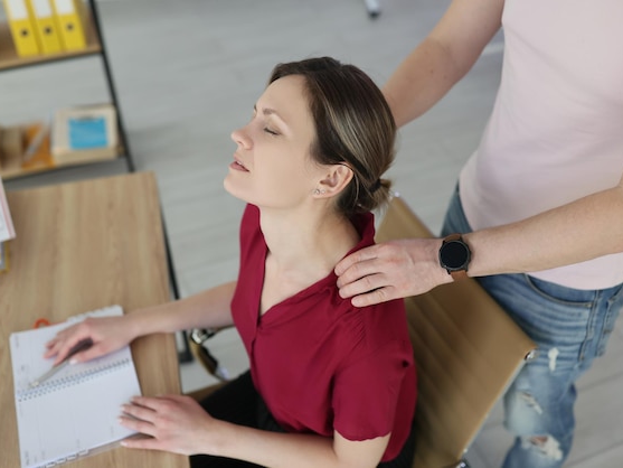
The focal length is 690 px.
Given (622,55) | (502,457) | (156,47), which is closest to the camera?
(622,55)

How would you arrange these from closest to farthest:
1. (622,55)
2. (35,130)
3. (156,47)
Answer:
(622,55) < (35,130) < (156,47)

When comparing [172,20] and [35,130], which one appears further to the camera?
[172,20]

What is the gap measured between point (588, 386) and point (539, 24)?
157 centimetres

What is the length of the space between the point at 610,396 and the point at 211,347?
54.2 inches

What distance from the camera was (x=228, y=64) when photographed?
3.93 metres

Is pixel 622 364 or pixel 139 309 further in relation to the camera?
pixel 622 364

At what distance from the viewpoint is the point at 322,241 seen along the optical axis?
49.5 inches

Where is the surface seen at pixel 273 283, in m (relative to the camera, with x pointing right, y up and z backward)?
(-0.07, -0.10, -1.35)

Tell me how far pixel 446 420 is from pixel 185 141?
2.35 meters

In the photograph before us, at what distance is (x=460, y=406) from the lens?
1.38 metres

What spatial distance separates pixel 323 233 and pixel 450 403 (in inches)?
18.2

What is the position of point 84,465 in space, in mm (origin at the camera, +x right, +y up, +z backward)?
(-400, -407, -1200)

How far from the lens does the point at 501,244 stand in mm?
1122

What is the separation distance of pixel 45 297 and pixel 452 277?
0.90m

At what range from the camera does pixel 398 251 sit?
1149 millimetres

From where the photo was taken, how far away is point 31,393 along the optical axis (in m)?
1.31

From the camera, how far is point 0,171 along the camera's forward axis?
117 inches

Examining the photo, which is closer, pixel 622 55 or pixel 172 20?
pixel 622 55

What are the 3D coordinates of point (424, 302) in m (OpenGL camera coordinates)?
(0.24, -0.15, -1.45)

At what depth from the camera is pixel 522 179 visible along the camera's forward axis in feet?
4.39

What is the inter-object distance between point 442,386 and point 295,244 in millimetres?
451

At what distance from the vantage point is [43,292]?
152 cm
